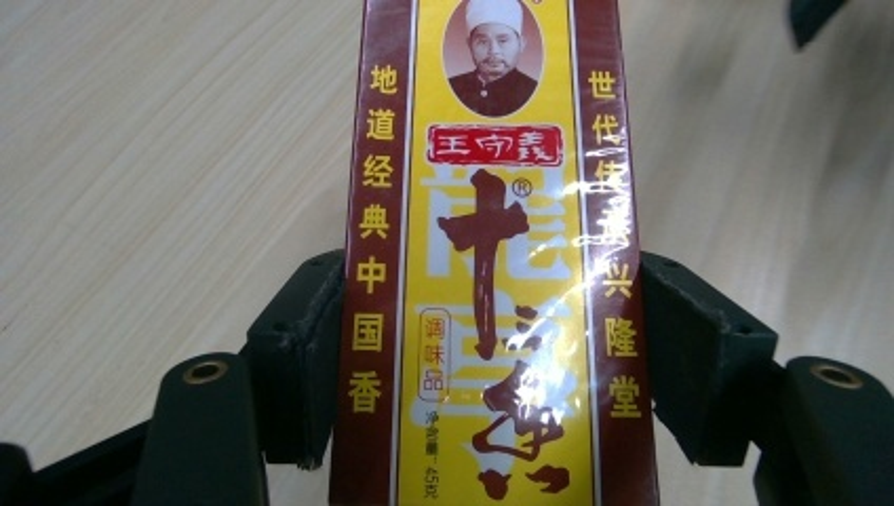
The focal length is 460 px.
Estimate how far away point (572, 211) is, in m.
0.081
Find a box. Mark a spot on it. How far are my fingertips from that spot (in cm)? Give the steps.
Where the fingertips would meet: pixel (488, 279), depth ≈ 11.2 cm
Box: pixel (494, 403), depth ≈ 7.2 cm
Ahead = object depth − fingertip depth = 7.2 − 11.2 = -4.0 cm
Right of the fingertips ≈ -0.3 cm
Down from the fingertips ≈ 1.7 cm
Distance = √(ahead² + right² + down²) = √((-4.0)² + (-0.3)² + 1.7²) = 4.4 cm
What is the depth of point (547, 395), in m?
0.072
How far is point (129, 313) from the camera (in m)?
0.186
